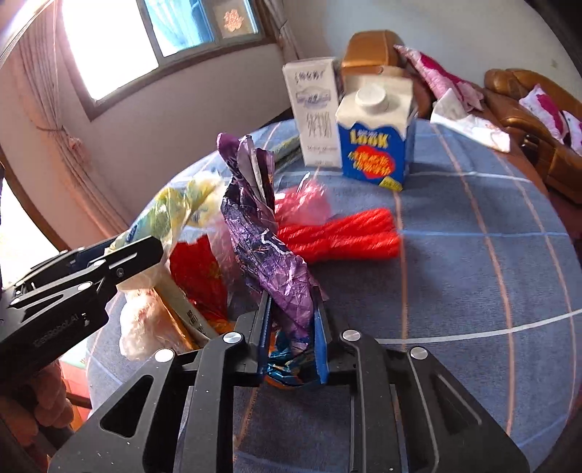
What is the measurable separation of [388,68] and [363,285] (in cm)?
109.8

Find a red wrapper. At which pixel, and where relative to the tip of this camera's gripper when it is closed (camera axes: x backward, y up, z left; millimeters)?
[198, 277], offset (-21, 9, 65)

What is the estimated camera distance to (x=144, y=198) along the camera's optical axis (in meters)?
1.14

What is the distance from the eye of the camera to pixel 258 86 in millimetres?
1660

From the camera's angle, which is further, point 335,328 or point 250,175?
point 250,175

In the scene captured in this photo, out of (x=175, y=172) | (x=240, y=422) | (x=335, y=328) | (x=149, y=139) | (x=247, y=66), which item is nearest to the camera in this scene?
(x=335, y=328)

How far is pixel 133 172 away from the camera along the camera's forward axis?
102.8cm

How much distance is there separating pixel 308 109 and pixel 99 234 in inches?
49.20

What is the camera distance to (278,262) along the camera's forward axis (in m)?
0.12

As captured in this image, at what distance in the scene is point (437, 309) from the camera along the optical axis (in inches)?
5.06

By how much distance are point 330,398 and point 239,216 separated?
0.13m

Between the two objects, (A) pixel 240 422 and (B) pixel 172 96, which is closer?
(A) pixel 240 422

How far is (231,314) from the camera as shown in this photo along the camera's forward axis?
0.16 meters

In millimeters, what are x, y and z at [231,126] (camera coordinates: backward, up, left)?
(-1576, 887, 447)

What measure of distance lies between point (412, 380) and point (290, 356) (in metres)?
0.07

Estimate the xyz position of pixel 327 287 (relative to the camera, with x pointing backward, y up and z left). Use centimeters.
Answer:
(-16.4, -3.7, -3.0)

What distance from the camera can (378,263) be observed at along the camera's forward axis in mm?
167

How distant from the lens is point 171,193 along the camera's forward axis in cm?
15.3

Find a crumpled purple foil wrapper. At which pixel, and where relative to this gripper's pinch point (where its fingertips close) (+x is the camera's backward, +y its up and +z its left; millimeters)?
(262,233), offset (1, 39, 16)

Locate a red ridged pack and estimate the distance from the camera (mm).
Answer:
[346, 237], 162 mm

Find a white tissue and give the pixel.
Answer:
(469,124)
